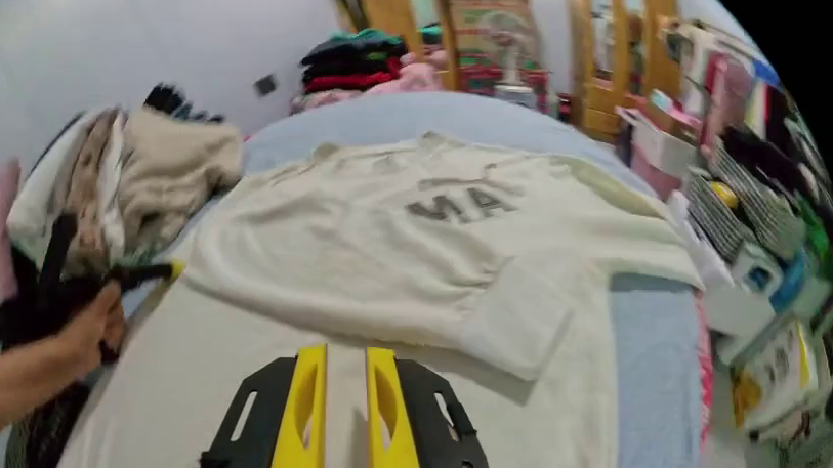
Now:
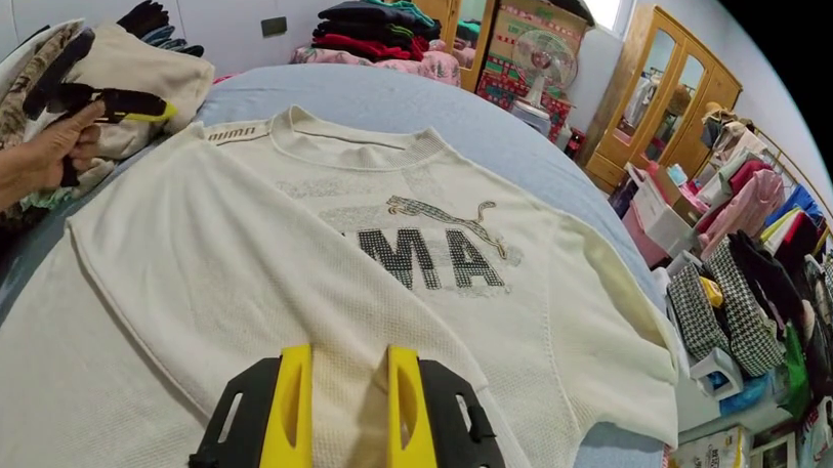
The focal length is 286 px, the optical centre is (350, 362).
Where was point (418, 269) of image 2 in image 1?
[452, 216]
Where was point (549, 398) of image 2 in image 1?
[573, 264]
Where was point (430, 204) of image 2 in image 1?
[449, 177]
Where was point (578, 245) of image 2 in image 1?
[567, 171]
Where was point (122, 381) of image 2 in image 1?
[256, 334]
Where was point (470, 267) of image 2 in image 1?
[489, 205]
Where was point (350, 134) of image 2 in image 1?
[372, 150]
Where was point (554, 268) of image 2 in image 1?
[552, 191]
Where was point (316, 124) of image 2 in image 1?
[345, 150]
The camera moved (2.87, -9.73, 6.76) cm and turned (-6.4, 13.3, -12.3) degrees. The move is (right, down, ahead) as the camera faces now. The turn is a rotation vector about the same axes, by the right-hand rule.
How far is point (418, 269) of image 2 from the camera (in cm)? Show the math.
In image 1: (452, 216)
Lens distortion: too large to triangulate
Depth ≈ 21.3 cm
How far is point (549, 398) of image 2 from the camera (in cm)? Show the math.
In image 1: (573, 264)
Lens distortion: too large to triangulate
Depth ≈ 16.7 cm
